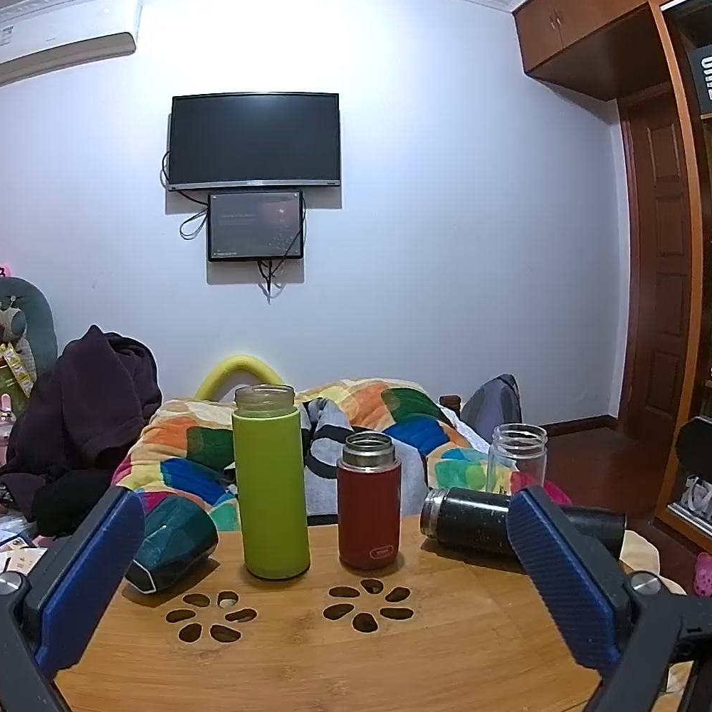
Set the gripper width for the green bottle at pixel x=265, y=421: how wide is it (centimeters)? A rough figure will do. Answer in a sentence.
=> The breadth of the green bottle at pixel x=265, y=421 is about 6 centimeters.
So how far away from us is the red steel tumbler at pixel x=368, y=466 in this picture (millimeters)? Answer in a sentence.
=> The range from the camera to the red steel tumbler at pixel x=368, y=466 is 385 millimeters.
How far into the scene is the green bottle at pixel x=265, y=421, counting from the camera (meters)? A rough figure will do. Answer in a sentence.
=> The green bottle at pixel x=265, y=421 has a depth from the camera of 0.36 meters.
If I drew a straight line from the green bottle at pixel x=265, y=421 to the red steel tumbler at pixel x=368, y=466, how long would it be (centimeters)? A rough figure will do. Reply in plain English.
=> Straight-line distance, the green bottle at pixel x=265, y=421 to the red steel tumbler at pixel x=368, y=466: 10 centimeters.
